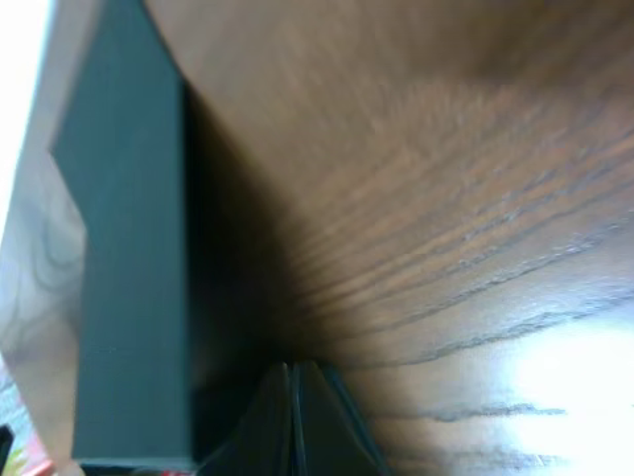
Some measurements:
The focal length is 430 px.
the point at (101, 117) depth (from camera) (metres) = 0.280
range to the point at (575, 101) (metres) = 0.118
the point at (604, 377) observed depth (metres) = 0.134
viewer distance to the point at (215, 373) (metres) = 0.282
the point at (444, 238) camera depth (metres) = 0.153
